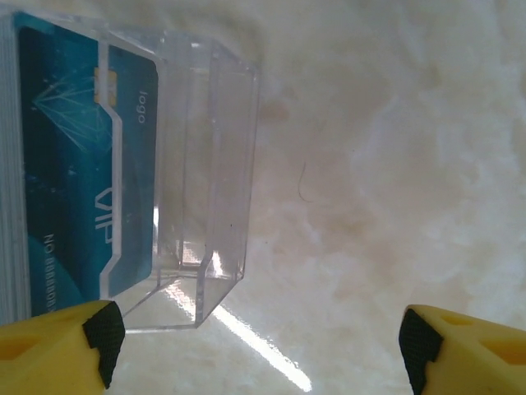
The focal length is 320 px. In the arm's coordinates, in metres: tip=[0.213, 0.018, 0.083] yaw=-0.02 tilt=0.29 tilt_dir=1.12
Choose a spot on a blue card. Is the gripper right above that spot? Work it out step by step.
Blue card: pixel (74, 165)
Where the gripper would land: (242, 241)
Gap right in the image ~ -0.054 m
Gap up in the image ~ 0.043 m
Image right, in the arm's axes = (cos(yaw), sin(yaw)) = (cos(-0.02), sin(-0.02)) = (1.000, -0.020)
Image up, in the arm's axes = (-sin(yaw), cos(yaw)) = (0.020, 1.000)
Move = gap right * image right + gap up * image up = -0.054 * (1.000, -0.020) + 0.043 * (0.020, 1.000) = (-0.053, 0.044) m
New position = tip + move = (0.213, 0.018) + (-0.053, 0.044) = (0.160, 0.062) m
Length of the move = sqrt((-0.053)**2 + 0.044**2) = 0.069 m
Lined up (within 0.02 m)? 0.069 >= 0.02, so no
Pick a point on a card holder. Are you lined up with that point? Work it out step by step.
Card holder: pixel (209, 174)
Where the gripper would land: (242, 241)
Gap right in the image ~ -0.016 m
Gap up in the image ~ 0.034 m
Image right, in the arm's axes = (cos(yaw), sin(yaw)) = (cos(-0.02), sin(-0.02)) = (1.000, -0.020)
Image up, in the arm's axes = (-sin(yaw), cos(yaw)) = (0.020, 1.000)
Move = gap right * image right + gap up * image up = -0.016 * (1.000, -0.020) + 0.034 * (0.020, 1.000) = (-0.015, 0.034) m
New position = tip + move = (0.213, 0.018) + (-0.015, 0.034) = (0.198, 0.052) m
Length of the move = sqrt((-0.015)**2 + 0.034**2) = 0.037 m
Lined up (within 0.02 m)? 0.037 >= 0.02, so no
